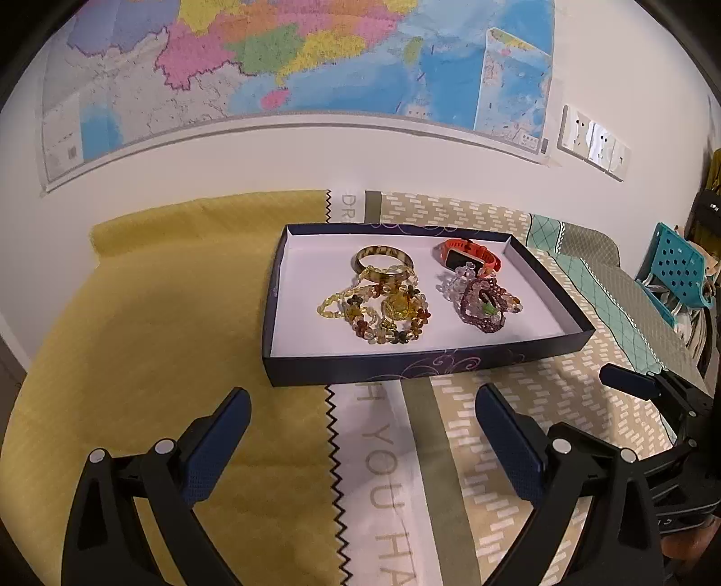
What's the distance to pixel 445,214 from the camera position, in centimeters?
It's about 37.9 cm away.
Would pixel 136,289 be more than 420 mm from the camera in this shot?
no
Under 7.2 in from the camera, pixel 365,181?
no
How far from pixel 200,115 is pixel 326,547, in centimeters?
Straight line: 45.9 cm.
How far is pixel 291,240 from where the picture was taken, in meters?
0.296 m or so.
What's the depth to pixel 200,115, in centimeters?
Approximately 25.4 cm.
